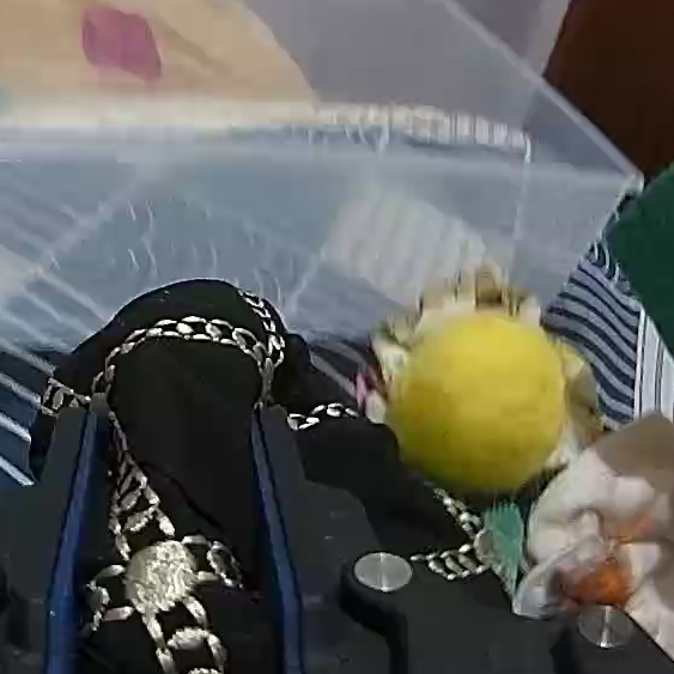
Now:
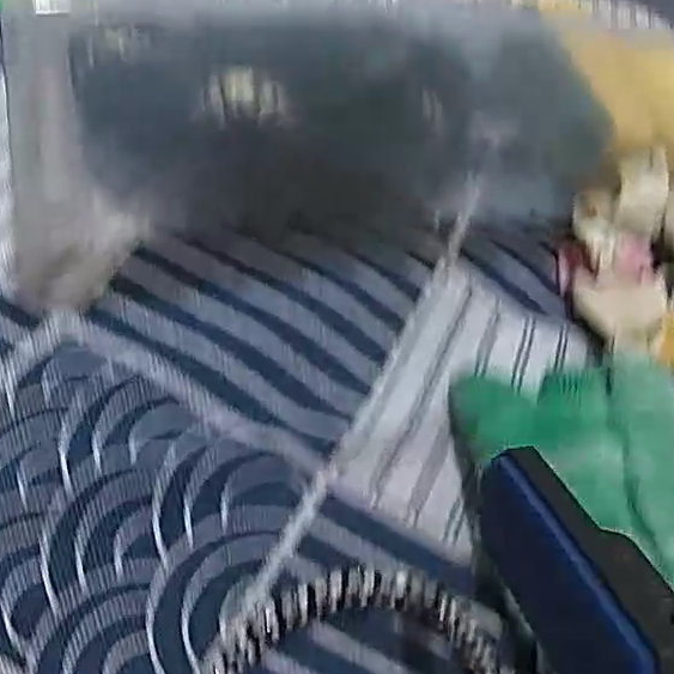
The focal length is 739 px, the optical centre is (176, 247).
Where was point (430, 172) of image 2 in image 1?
hidden
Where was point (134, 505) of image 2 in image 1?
out of view
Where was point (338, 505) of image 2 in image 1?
hidden
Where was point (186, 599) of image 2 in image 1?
out of view
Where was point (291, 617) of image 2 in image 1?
out of view
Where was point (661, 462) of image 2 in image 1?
hidden
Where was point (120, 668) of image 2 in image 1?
out of view
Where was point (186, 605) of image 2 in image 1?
out of view
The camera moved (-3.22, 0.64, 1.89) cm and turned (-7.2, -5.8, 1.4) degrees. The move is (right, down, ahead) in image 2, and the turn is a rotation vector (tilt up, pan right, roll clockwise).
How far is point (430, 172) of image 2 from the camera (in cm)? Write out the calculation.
In image 1: hidden, so can't triangulate
Estimated depth ~ 18.7 cm
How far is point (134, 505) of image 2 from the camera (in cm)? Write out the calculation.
In image 1: out of view, so can't triangulate
Estimated depth ~ 14.5 cm
